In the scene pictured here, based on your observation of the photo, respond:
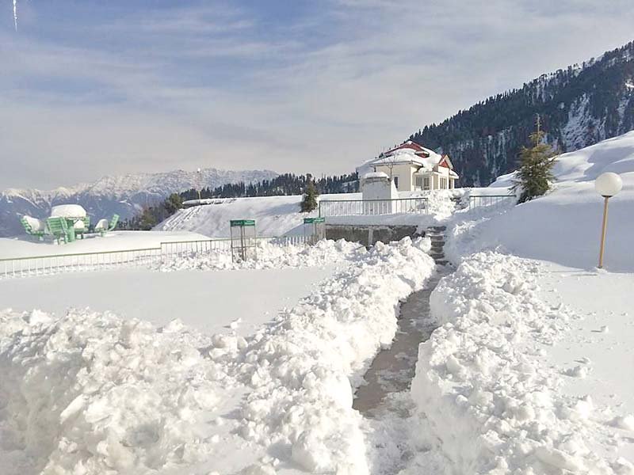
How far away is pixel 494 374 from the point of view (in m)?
4.82

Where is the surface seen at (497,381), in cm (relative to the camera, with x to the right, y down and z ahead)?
(209, 166, 453)

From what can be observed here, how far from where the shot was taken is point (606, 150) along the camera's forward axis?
178 ft

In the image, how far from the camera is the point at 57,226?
87.3ft

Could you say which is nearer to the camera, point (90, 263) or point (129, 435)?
point (129, 435)

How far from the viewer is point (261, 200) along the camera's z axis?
158 feet

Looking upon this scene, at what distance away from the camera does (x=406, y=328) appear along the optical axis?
856 cm

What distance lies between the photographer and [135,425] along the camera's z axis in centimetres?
423

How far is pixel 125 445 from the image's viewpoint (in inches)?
161

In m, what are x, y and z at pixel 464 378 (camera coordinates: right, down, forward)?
(1.80, 1.73, 4.80)

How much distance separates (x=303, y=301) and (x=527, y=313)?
15.2ft

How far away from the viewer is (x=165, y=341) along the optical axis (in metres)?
6.53

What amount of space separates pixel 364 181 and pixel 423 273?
1716 cm

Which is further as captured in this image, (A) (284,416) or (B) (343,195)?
(B) (343,195)

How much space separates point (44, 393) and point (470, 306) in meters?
6.80

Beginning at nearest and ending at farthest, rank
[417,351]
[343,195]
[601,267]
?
[417,351], [601,267], [343,195]

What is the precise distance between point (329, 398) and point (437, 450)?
129cm

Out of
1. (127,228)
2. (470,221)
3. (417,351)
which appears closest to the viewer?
(417,351)

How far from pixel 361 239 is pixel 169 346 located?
16.6 metres

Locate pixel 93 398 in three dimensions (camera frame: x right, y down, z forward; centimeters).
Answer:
(-254, 183, 444)

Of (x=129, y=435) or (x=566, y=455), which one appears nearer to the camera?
(x=566, y=455)

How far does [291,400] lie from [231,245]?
13506mm

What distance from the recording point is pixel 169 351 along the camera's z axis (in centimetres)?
576
